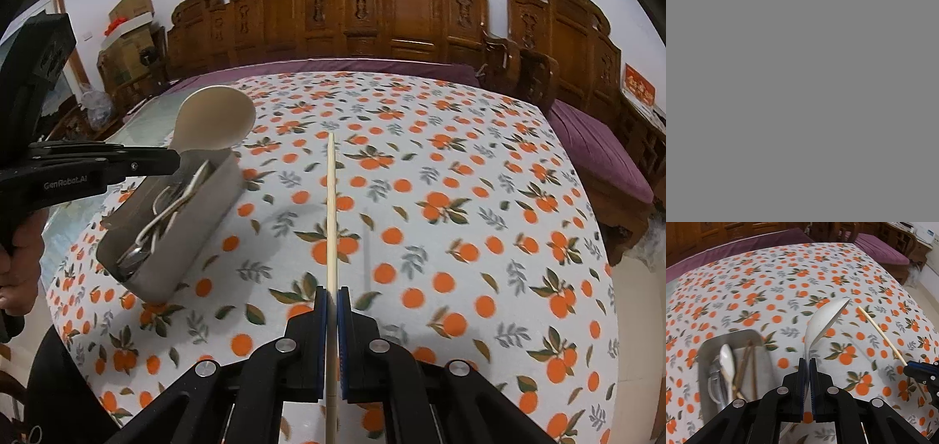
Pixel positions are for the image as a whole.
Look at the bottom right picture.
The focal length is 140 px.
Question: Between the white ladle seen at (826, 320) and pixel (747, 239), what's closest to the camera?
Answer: The white ladle seen at (826, 320) is in front.

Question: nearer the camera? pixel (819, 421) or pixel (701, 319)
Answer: Going with pixel (819, 421).

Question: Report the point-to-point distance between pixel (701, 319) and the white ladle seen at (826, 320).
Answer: Close to 0.332 m.

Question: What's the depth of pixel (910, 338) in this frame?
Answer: Close to 0.294 m.

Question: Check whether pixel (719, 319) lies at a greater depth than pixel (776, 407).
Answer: yes

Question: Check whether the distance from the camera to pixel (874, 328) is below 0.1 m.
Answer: no

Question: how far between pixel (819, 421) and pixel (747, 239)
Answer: Approximately 1.153 m.

